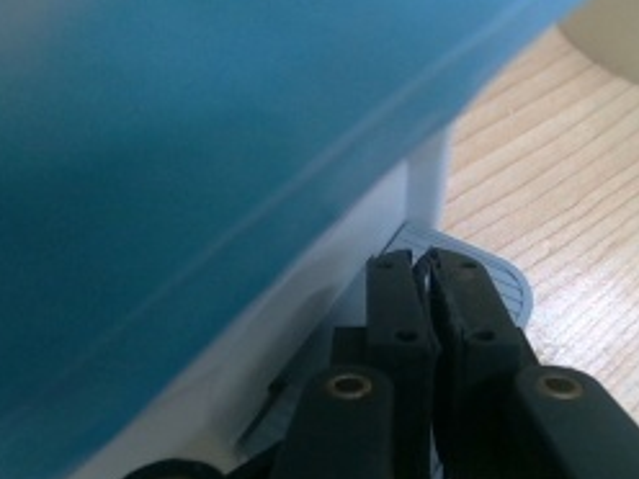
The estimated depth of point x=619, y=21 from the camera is 19.7 cm.
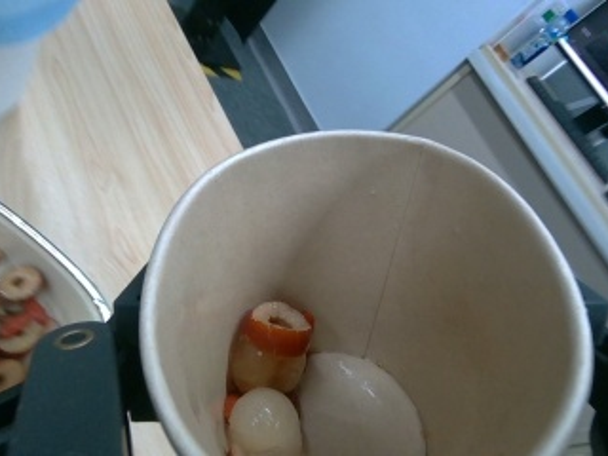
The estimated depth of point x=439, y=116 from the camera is 138.7 cm.
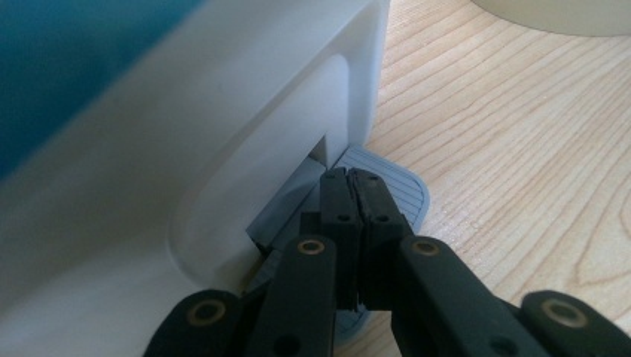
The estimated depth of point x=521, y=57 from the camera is 15.9 cm.
